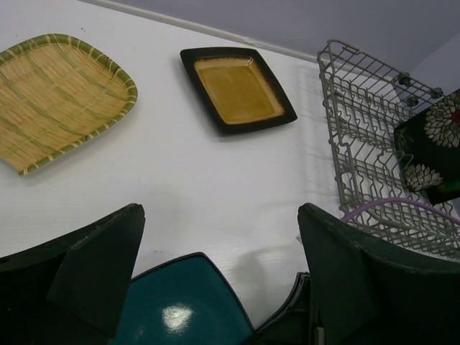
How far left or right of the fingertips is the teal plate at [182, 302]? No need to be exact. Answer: 2 inches to the left
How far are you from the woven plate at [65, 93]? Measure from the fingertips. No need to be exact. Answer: Approx. 14 inches
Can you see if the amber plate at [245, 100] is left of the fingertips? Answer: No
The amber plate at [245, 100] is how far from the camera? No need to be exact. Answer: Approx. 22 inches
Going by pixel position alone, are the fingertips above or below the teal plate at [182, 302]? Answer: Above
